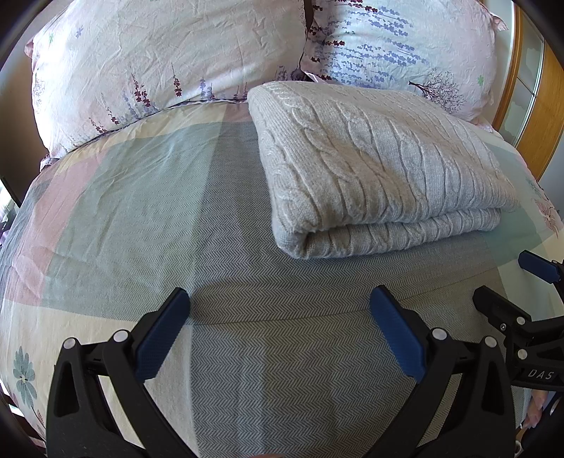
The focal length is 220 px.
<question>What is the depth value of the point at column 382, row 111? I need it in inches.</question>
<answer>Around 4.9 inches.</answer>
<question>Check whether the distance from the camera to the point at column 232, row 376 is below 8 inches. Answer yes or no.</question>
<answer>Yes.</answer>
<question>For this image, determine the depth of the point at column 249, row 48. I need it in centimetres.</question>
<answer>Around 18.3 centimetres.</answer>
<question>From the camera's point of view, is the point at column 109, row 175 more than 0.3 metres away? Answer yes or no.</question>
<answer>No.</answer>
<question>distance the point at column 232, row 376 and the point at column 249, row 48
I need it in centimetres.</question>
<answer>Around 29.6 centimetres.</answer>
